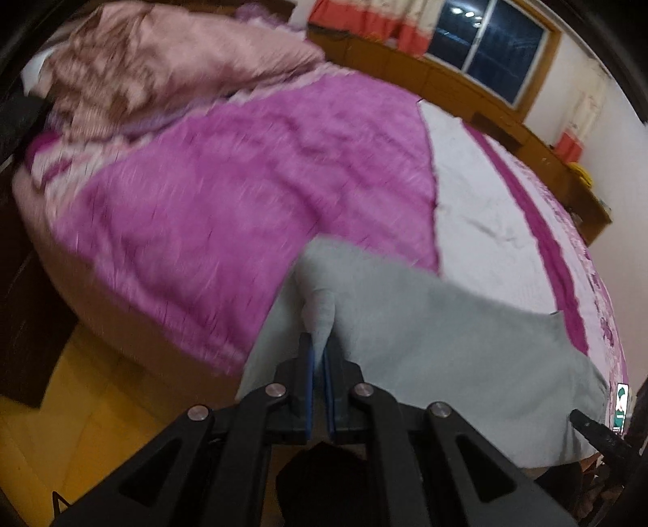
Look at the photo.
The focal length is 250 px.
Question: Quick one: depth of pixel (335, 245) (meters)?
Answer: Roughly 0.18 m

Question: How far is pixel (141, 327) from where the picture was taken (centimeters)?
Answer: Roughly 17 cm

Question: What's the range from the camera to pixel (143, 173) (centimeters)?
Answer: Roughly 18 cm

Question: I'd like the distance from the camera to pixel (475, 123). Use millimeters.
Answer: Roughly 1614 mm

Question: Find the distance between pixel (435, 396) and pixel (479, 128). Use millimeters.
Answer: Roughly 2565 mm

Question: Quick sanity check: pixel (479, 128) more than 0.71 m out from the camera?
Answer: Yep

